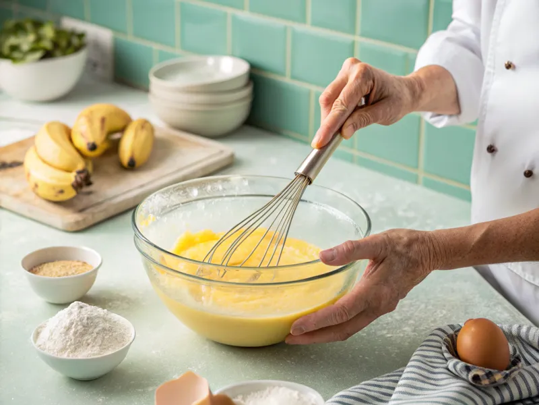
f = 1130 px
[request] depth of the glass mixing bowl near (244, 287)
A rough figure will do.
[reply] about 115 cm
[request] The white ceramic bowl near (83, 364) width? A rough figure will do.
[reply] about 8 cm
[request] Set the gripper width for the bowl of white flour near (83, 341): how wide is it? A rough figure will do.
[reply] about 10 cm
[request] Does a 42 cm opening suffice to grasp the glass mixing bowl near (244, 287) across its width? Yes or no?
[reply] yes
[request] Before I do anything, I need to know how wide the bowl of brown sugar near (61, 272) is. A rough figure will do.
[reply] about 8 cm
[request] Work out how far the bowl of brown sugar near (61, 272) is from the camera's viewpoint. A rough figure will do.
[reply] about 130 cm
